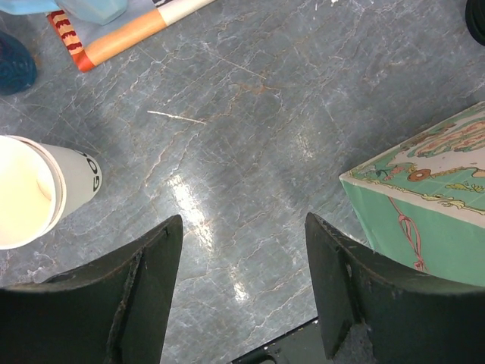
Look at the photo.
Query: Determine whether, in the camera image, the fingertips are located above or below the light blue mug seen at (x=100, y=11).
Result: Below.
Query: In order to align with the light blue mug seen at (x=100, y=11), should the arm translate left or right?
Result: Left.
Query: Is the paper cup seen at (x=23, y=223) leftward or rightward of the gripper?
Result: Left.
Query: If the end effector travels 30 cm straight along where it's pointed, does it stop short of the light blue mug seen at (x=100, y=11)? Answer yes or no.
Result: No.
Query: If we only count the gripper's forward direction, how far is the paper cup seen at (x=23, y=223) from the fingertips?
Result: 4.3 cm.
